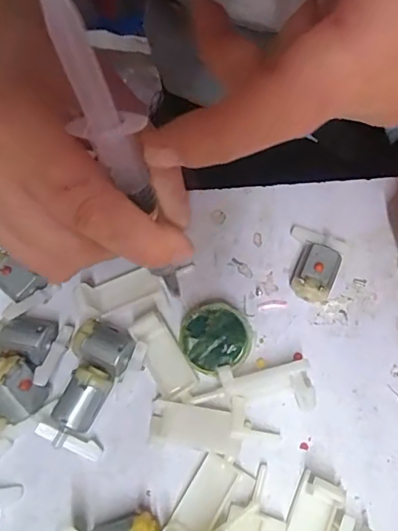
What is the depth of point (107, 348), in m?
0.223
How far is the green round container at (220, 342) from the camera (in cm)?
23.5
